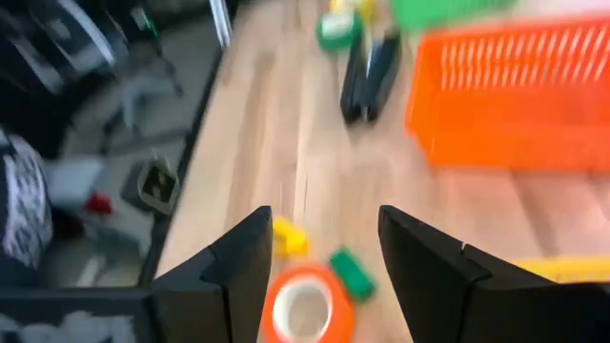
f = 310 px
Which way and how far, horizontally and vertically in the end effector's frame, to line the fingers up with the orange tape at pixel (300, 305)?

left 1.3 centimeters; down 12.1 centimeters

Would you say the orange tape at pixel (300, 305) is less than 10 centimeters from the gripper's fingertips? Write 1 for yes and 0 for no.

0

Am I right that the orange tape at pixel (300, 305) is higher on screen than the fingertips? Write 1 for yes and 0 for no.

0

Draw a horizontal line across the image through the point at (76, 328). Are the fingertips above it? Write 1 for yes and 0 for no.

1

